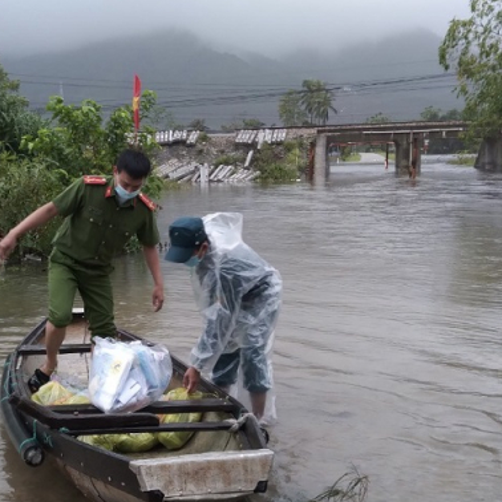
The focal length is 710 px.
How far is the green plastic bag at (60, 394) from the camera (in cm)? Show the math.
Endpoints: (31, 397), (86, 394)
Physical size ≈ 33.3 cm
Size in the image = √((86 - 31)² + (397 - 394)²) = 55 px
Distance = focal length × physical size / size in the image = 710 × 33.3 / 55 = 429.9 cm
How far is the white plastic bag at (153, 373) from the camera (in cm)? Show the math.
Endpoints: (137, 340), (159, 399)
Physical size ≈ 34.9 cm
Size in the image = √((159 - 137)² + (399 - 340)²) = 63 px
Distance = focal length × physical size / size in the image = 710 × 34.9 / 63 = 393.3 cm
